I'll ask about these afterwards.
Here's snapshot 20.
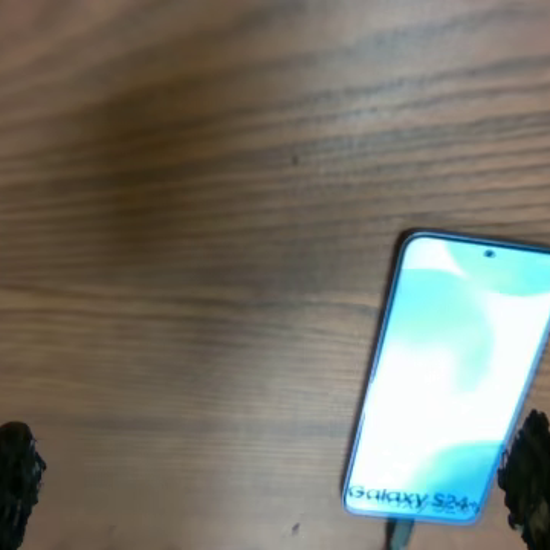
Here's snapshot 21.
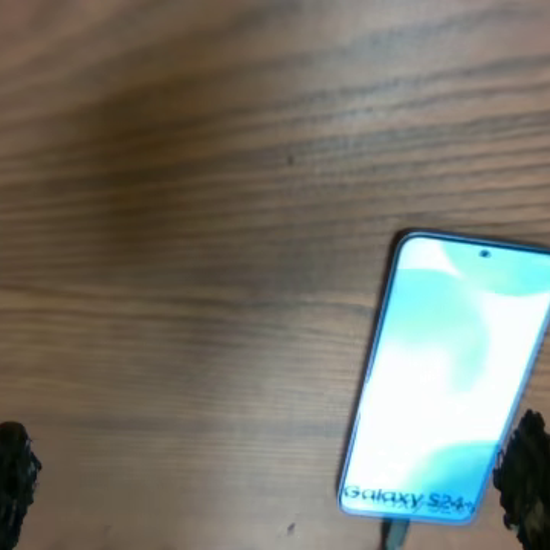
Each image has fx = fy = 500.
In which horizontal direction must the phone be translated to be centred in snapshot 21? left
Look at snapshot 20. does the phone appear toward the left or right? right
